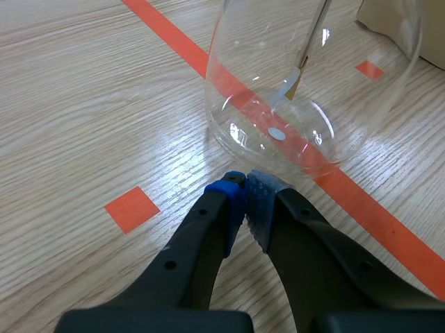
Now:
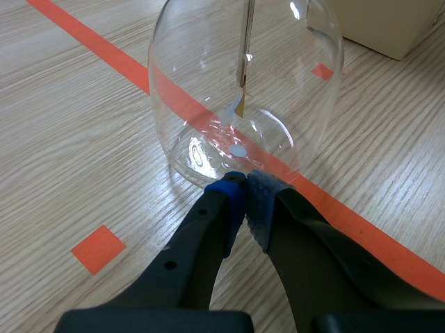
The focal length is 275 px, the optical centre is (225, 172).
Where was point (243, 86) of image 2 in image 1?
[301, 67]
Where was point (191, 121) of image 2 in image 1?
[233, 98]
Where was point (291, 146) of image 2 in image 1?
[331, 137]
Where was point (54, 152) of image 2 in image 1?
[91, 107]
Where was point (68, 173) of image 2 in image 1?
[104, 130]
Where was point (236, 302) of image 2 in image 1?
[267, 281]
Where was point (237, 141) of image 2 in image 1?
[276, 125]
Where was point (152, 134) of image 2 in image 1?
[192, 105]
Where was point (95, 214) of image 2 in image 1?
[130, 175]
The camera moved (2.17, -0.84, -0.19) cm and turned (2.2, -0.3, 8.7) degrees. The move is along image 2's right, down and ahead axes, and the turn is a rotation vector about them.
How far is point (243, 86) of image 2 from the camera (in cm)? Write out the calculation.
Same point in image 1: (301, 67)
Lens distortion: small
Corrected for the turn = (301, 67) rotated by (-2.2, 0.3, -8.7) degrees = (286, 69)
Disparity in x = 286 - 243 = 43 px
Pixels from centre = 286 - 225 = 61 px
Depth = (focal length * move right - pixels from centre * move ahead) / disparity = (275 * 2.17 - 61 * (-0.19)) / 43 = (596.75 - (-11.59)) / 43 = 608.34 / 43 = 14.1 cm
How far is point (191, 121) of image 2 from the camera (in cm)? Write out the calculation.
Same point in image 1: (233, 98)
Lens distortion: small
Corrected for the turn = (233, 98) rotated by (-2.2, 0.3, -8.7) degrees = (224, 109)
Disparity in x = 224 - 191 = 33 px
Pixels from centre = 224 - 225 = -1 px
Depth = (focal length * move right - pixels from centre * move ahead) / disparity = (275 * 2.17 - (-1) * (-0.19)) / 33 = (596.75 - 0.19) / 33 = 596.56 / 33 = 18.1 cm
